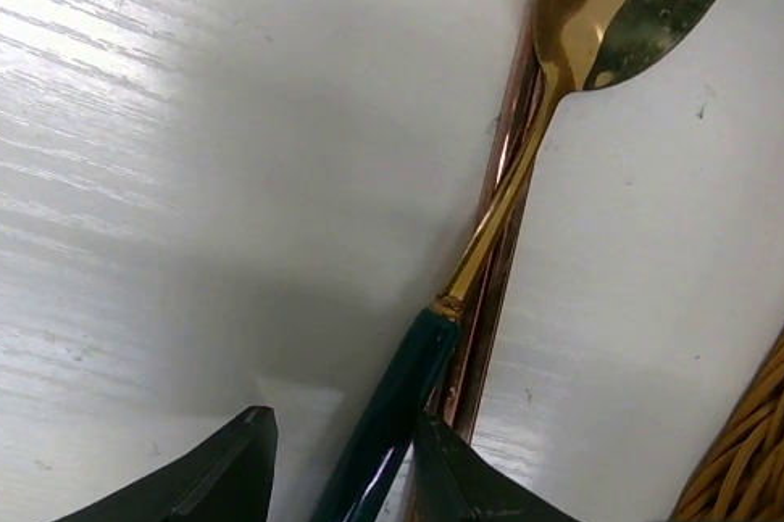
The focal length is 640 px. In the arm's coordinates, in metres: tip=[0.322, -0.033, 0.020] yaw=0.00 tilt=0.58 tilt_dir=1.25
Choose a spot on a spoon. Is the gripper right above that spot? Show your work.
Spoon: pixel (607, 21)
Where the gripper would land: (332, 408)
Offset right in the image ~ 0.054 m
Offset up in the image ~ 0.087 m
Image right, in the arm's axes = (cos(yaw), sin(yaw)) = (cos(0.00), sin(0.00)) = (1.000, 0.000)
Image up, in the arm's axes = (-sin(yaw), cos(yaw)) = (0.000, 1.000)
Move = offset right * image right + offset up * image up = 0.054 * (1.000, 0.000) + 0.087 * (0.000, 1.000) = (0.054, 0.087) m
Target = tip + move = (0.322, -0.033) + (0.054, 0.087) = (0.376, 0.054) m
Distance to move = sqrt(0.054**2 + 0.087**2) = 0.102 m
Lined up (within 0.02 m)? 0.102 >= 0.02, so no
